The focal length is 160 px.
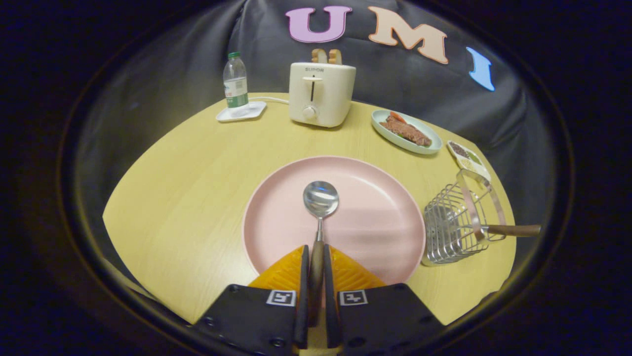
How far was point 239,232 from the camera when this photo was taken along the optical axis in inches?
6.83

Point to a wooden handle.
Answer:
[513, 230]

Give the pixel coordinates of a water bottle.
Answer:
(236,81)

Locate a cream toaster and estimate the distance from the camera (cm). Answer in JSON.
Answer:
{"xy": [321, 94], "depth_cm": 26.9}

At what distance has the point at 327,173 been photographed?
0.774 feet

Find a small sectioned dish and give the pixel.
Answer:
(466,158)

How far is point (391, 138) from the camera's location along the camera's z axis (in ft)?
1.01

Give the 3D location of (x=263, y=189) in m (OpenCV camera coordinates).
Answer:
(-0.066, 0.006, 0.182)

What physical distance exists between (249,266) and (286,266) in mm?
76

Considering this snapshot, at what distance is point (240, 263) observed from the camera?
0.15m

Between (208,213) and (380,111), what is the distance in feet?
1.57

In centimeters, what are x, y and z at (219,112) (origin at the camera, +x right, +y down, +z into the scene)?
(-32.4, -26.4, 39.9)

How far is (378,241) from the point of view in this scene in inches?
6.82

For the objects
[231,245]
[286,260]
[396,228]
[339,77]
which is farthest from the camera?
[339,77]

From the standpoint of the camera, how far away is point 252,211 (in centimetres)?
16.3

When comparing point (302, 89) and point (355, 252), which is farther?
point (302, 89)

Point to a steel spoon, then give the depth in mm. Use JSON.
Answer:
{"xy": [320, 207], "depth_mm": 193}

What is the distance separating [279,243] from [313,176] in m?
0.12

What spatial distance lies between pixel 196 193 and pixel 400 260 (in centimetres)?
30.4

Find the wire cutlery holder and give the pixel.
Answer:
(452,230)

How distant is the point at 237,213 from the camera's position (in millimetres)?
191

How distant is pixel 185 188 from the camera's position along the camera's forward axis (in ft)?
0.68

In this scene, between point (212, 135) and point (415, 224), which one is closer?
point (415, 224)
